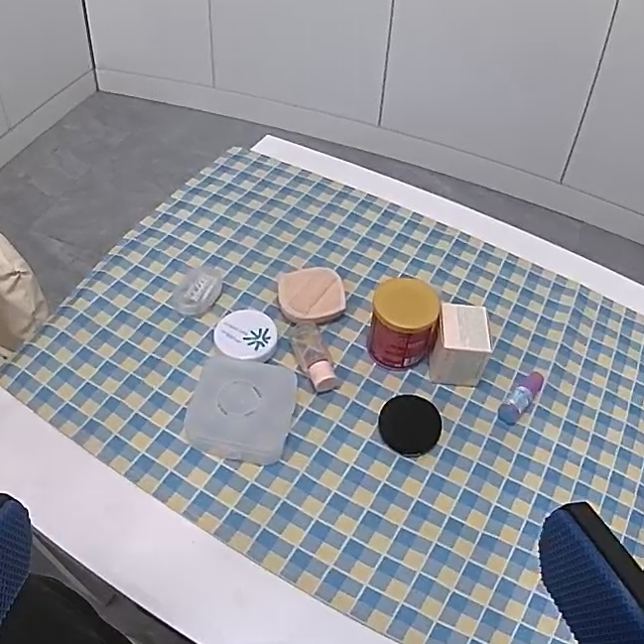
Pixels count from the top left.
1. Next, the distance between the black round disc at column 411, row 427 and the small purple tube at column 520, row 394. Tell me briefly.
Somewhere around 0.102 meters.
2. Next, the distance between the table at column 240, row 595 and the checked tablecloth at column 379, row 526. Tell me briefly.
Somewhere around 0.116 meters.
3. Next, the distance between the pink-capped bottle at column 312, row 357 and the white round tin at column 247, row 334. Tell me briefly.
Somewhere around 0.060 meters.
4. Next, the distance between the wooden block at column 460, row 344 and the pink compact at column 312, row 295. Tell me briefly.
Somewhere around 0.150 meters.
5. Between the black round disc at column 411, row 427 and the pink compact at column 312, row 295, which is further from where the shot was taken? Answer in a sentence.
The pink compact is the more distant one.
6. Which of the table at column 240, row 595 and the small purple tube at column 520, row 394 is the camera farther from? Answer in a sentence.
The small purple tube is farther.
